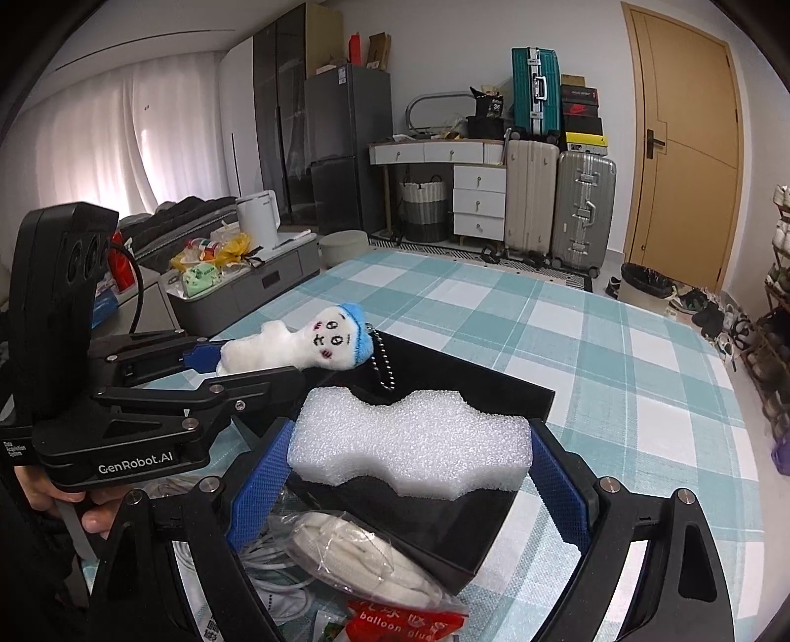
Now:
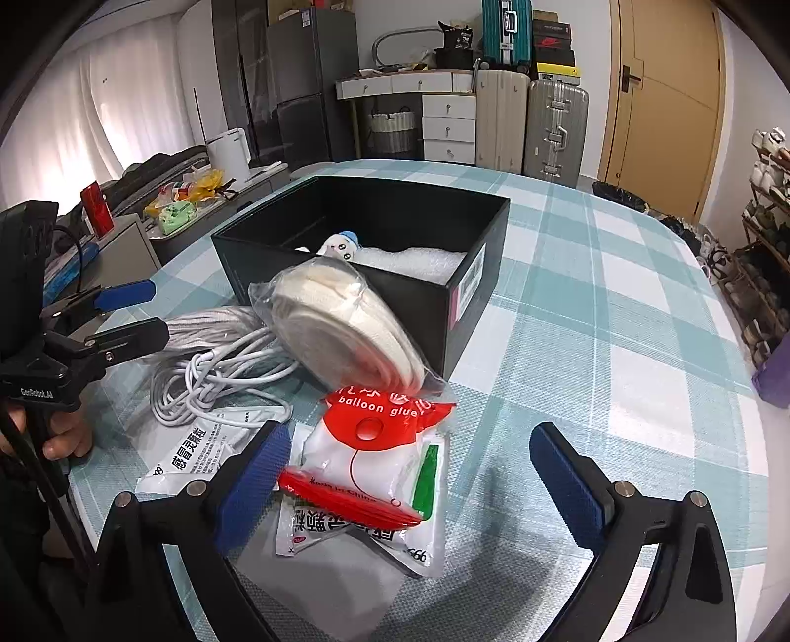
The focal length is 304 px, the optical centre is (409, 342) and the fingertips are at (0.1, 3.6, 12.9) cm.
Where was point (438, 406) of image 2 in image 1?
[451, 621]
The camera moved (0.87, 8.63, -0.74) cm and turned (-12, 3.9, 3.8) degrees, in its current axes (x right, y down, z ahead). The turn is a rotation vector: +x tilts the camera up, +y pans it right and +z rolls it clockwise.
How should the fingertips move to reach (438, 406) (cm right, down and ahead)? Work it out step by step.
In image 1: (451, 621)
Lens distortion: too large to triangulate
Estimated depth ≈ 14.0 cm
Right of the camera = (x - centre x) · depth / focal length = (438 - 409) · 14.0 / 304 = 1.3 cm
Down from the camera = (y - centre y) · depth / focal length = (406 - 342) · 14.0 / 304 = 2.9 cm
Offset = (right, down, depth) - fingertips = (1.3, 2.9, 14.0) - (0.1, 3.6, 12.9) = (1.2, -0.7, 1.1) cm
If I closed now, would that point be between the fingertips? maybe
